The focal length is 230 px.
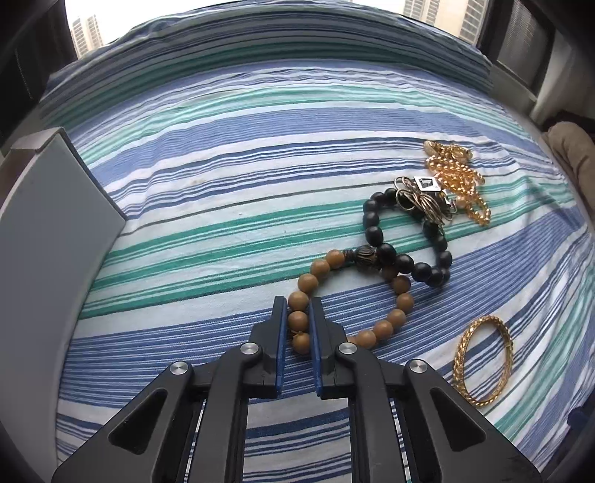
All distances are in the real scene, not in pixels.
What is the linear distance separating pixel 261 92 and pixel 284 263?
23.3 cm

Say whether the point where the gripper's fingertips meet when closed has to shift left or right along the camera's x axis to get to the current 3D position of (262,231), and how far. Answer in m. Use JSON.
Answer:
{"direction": "left", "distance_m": 0.021}

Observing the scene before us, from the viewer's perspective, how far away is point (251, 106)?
0.224m

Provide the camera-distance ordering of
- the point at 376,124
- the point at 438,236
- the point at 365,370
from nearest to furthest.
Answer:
the point at 365,370, the point at 438,236, the point at 376,124

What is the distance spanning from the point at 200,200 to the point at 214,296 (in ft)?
0.249

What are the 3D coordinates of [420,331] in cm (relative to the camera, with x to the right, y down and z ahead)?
(7.7, 5.3, 12.0)

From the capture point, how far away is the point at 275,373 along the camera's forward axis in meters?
0.069

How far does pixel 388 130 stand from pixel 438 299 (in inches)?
7.16

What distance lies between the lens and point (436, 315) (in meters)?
0.124

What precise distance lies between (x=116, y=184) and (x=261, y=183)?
0.152m

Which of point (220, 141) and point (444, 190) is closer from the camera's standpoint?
point (444, 190)

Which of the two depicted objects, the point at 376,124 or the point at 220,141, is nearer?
the point at 220,141

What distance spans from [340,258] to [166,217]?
0.129 metres

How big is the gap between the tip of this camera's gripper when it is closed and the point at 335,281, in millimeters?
28

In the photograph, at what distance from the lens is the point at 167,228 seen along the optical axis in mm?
149

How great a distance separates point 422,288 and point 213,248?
14.0 cm

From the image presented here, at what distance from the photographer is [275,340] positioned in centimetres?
8.5

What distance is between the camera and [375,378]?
0.061 m

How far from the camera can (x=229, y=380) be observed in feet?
0.198

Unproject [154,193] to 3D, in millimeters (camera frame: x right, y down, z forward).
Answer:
(-119, -44, 163)

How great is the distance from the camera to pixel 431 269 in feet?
0.400

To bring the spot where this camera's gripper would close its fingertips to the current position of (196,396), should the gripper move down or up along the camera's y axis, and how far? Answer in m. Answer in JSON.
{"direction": "down", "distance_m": 0.018}

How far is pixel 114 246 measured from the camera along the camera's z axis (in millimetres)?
140

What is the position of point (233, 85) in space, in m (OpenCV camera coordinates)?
(-0.087, -0.225, 0.256)

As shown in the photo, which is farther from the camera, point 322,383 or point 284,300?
point 284,300

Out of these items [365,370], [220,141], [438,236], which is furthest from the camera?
[220,141]

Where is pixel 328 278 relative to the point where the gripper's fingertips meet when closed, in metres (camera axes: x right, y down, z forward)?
(0.020, -0.015, 0.005)
